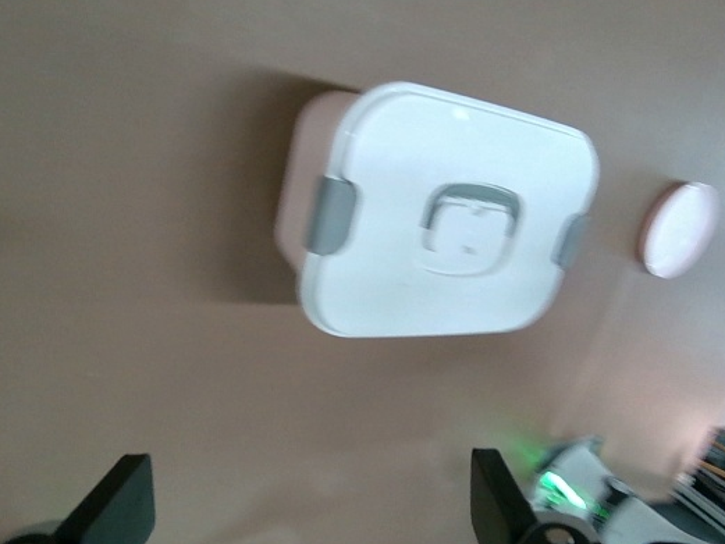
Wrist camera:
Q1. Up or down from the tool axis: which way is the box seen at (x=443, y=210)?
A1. Up.

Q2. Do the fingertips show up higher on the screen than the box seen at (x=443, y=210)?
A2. No.

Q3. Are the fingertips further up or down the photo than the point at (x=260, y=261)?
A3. Down.

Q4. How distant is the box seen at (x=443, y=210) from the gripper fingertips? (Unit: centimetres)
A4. 37.9 cm.

